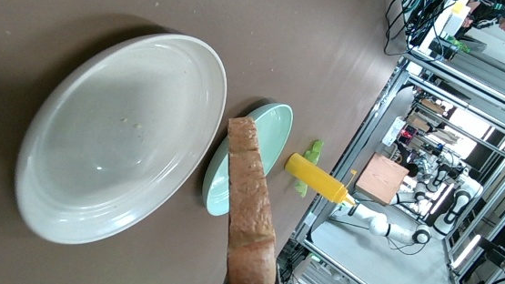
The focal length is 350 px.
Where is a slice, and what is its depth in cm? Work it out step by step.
Location: (251, 268)
Edge pixels: (228, 239), (274, 239)
Size in pixels = 274 - 228 = 46 px
Physical size ≈ 1.7 cm
Distance from the camera = focal length · physical size / size in pixels = 350 · 1.7 / 46 = 12.9 cm
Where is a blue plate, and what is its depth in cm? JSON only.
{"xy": [271, 131], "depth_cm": 58.2}
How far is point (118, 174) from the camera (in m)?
0.323
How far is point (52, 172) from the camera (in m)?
0.253
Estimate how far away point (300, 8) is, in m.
0.453
